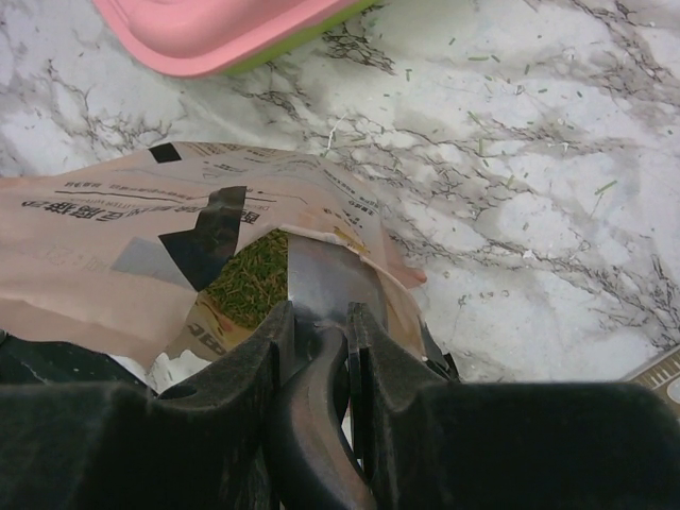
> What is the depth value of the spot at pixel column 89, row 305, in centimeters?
13.1 cm.
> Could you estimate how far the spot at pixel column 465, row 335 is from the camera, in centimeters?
35.8 cm.
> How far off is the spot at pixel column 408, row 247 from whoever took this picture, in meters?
0.361 m.
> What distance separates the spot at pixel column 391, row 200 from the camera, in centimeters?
36.0 cm.
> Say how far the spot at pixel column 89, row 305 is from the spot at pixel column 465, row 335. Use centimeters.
29.8 cm.
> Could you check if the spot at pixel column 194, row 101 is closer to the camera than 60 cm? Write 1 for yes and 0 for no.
1
